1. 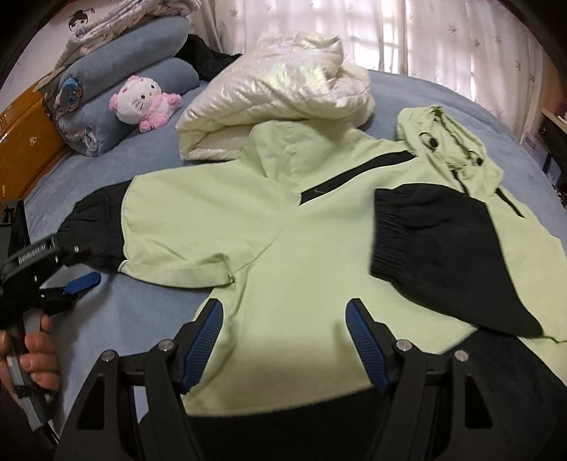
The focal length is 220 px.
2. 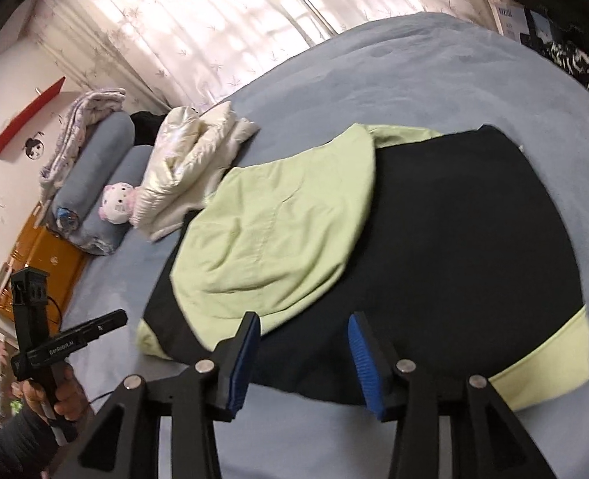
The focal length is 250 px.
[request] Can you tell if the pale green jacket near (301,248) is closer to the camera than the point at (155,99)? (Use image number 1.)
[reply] yep
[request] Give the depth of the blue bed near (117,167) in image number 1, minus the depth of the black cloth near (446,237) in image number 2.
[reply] 19.0 centimeters
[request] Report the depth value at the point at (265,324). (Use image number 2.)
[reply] 21.9 centimeters
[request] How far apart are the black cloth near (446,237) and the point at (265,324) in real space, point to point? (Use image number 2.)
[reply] 17.6 centimeters
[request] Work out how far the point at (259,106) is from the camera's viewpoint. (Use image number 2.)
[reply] 69.4 centimeters
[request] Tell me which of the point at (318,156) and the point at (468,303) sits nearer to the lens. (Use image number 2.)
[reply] the point at (468,303)
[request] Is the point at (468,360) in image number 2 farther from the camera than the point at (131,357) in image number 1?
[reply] yep
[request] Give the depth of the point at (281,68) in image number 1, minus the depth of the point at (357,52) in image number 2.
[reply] -37.9 centimeters
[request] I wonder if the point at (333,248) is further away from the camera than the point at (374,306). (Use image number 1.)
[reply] yep
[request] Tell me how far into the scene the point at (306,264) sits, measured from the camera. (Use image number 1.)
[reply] 18.1 centimeters
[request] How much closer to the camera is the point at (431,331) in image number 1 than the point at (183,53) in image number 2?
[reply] 87.1 centimeters
